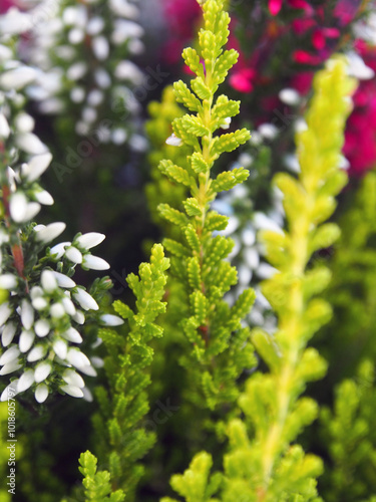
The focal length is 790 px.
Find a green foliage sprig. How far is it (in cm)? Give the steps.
Position in the image: (129, 377)
Edge pixels: (111, 499), (157, 244)
Apparent size = √((157 − 111)² + (499 − 244)²) = 259 px
True size ≈ 4.4 cm
Depth = focal length × true size / apparent size = 790 × 4.4 / 259 = 13.4 cm
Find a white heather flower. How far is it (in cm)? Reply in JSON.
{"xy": [30, 144], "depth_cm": 13.0}
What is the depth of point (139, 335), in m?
0.128
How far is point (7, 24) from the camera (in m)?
0.149
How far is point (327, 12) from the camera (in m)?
0.175
